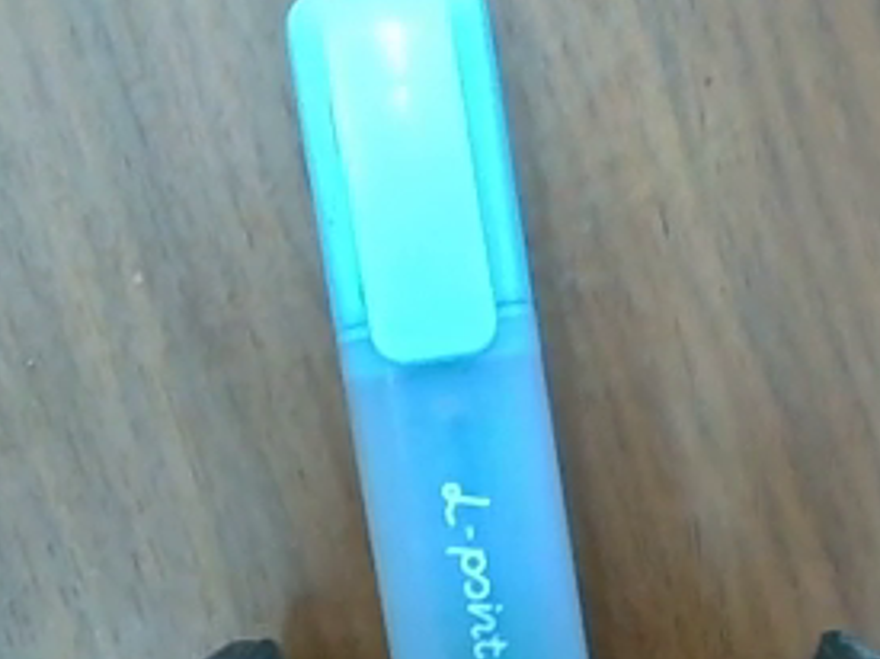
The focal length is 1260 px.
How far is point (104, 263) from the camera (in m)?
0.155
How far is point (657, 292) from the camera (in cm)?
16.0
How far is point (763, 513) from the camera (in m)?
0.164
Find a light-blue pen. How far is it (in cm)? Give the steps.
Location: (395, 65)
Opposite edges: (362, 478), (555, 448)
Span in the image = √((555 − 362)² + (478 − 448)²) = 195 px
Real span ≈ 2.3 cm
Distance from the camera = focal length × real span / span in the image = 1260 × 2.3 / 195 = 14.9 cm
